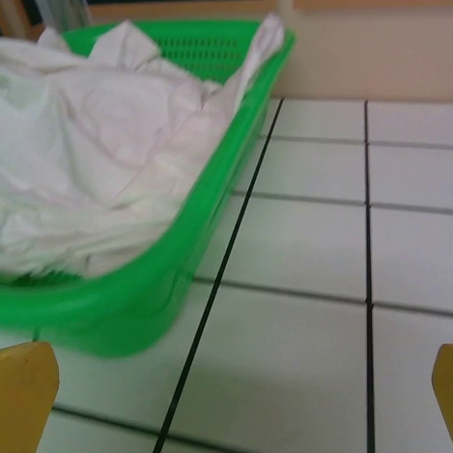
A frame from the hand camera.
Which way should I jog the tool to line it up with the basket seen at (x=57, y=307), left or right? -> Left.
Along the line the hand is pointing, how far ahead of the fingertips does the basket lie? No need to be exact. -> About 4 centimeters.
